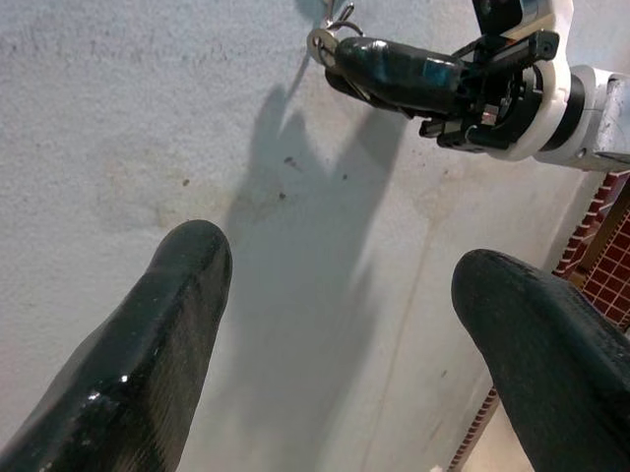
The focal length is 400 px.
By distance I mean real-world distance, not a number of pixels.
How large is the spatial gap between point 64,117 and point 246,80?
9.2 cm

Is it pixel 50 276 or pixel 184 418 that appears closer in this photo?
pixel 184 418

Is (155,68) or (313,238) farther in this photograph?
(313,238)

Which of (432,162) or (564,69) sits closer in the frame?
(564,69)

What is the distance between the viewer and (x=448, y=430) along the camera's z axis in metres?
0.804

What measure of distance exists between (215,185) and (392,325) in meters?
0.291

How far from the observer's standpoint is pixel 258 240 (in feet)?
0.927

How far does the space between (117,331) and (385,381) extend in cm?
50.1

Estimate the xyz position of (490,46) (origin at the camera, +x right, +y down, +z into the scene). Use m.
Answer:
(0.093, -0.099, 0.204)

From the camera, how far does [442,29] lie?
0.272 m

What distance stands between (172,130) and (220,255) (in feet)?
0.479

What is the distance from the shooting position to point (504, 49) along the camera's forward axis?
0.199 m

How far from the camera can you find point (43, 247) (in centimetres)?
20.5

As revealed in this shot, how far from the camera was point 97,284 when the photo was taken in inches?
9.10

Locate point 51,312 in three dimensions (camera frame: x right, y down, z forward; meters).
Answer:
(-0.148, 0.043, 0.224)

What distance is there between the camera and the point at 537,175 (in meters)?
0.467

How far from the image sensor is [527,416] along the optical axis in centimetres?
7.3

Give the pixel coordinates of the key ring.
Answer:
(323, 41)
